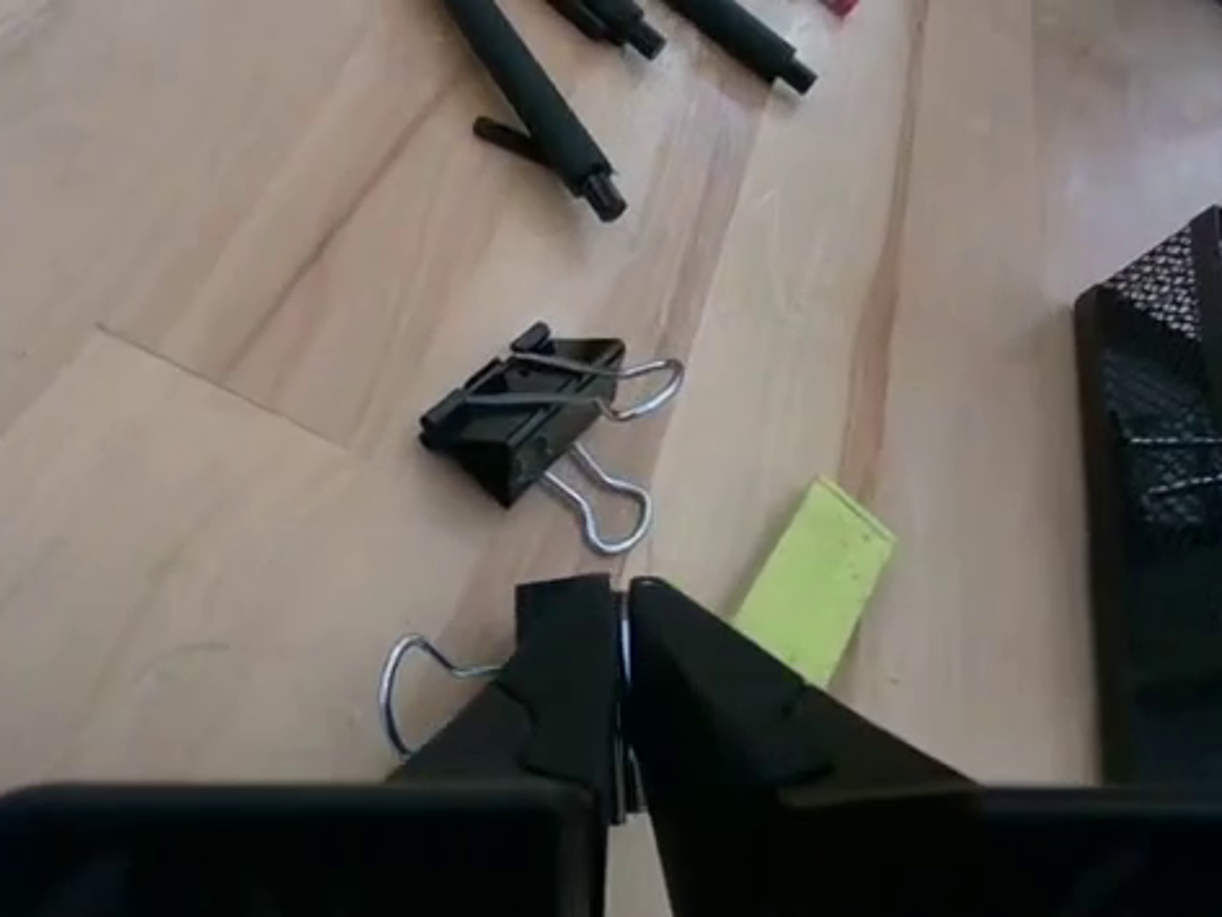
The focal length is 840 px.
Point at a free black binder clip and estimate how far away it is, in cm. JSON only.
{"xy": [510, 424], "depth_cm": 13.4}
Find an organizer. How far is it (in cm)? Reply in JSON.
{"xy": [1215, 360], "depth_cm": 17.9}
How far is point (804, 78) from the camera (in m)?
0.23
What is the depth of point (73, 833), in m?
0.03
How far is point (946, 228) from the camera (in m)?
0.23
